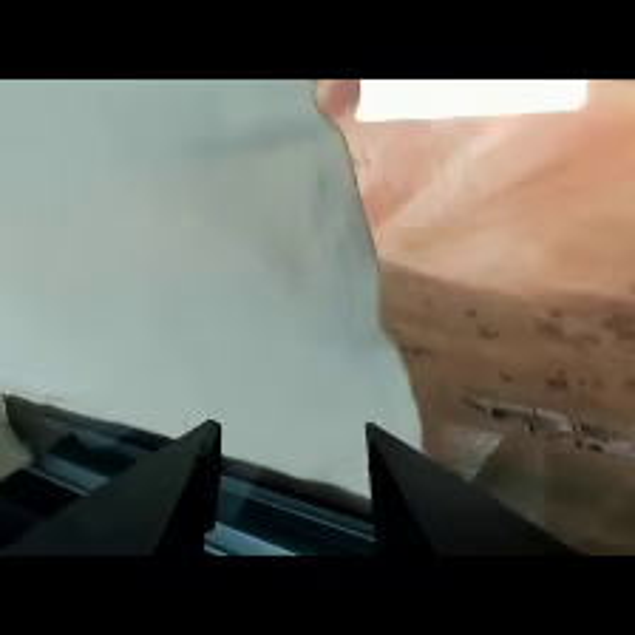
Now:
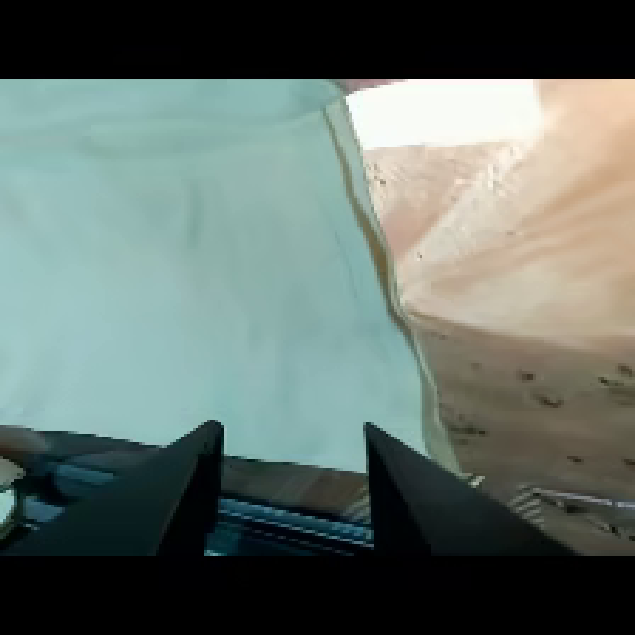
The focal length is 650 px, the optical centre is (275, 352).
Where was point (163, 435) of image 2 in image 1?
[171, 427]
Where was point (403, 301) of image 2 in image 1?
moved
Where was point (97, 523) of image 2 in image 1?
on the gripper
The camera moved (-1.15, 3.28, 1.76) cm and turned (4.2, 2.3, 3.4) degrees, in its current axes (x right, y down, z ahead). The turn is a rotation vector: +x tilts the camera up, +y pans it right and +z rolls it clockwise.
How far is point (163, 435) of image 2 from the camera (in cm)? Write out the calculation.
In image 1: (171, 427)
Lens distortion: small
With the camera's turn undone = (171, 427) rotated by (-4.2, -2.3, -3.4) degrees = (149, 483)
Shift in y = 483 - 435 = 48 px
Pixels from centre = 483 - 352 = 131 px
Depth = (focal length * move down - pixels from centre * move ahead) / shift = (650 * 3.28 - 131 * 1.76) / 48 = (2132 - 230.56) / 48 = 1901.44 / 48 = 39.6 cm
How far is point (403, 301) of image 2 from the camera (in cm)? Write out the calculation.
In image 1: it moved, so can't triangulate
Depth by eye ~ 25.3 cm
